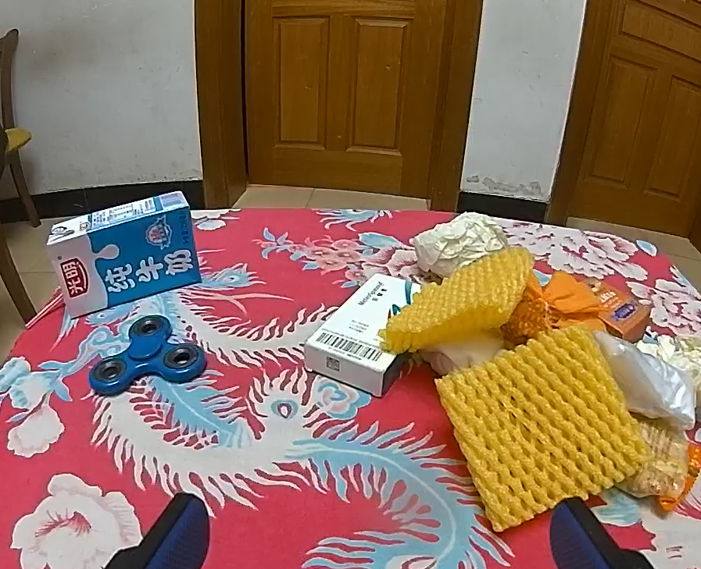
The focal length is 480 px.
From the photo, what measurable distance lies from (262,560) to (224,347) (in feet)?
0.478

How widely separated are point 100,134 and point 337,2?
1.072 meters

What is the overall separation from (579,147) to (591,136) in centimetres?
23.4

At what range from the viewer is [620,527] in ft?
0.579

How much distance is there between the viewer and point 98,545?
0.170m

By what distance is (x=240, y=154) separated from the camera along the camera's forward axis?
198.8 centimetres

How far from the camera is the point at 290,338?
29.8 cm

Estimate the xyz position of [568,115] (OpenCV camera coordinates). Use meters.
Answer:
(0.775, -0.654, 1.564)

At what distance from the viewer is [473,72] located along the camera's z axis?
1527 millimetres

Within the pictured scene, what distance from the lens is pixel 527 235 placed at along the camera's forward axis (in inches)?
17.45

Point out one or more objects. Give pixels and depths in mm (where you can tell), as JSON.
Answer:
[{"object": "orange wrapper", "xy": [559, 311], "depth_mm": 241}, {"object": "white box", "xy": [359, 344], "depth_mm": 262}, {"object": "red flowered table", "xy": [248, 478], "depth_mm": 207}, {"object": "yellow foam net", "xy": [539, 422]}, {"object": "clear plastic bag", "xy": [654, 376]}, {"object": "blue fidget spinner", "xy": [146, 365], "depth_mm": 263}]

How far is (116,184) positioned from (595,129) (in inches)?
79.13

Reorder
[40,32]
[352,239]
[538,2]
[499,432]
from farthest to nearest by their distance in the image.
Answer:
[40,32] > [538,2] > [352,239] > [499,432]

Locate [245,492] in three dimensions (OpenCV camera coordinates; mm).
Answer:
(-49, 93, 201)

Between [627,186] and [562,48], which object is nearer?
[562,48]

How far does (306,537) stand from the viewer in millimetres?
181

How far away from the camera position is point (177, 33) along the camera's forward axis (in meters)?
1.522

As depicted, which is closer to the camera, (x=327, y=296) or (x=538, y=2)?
(x=327, y=296)
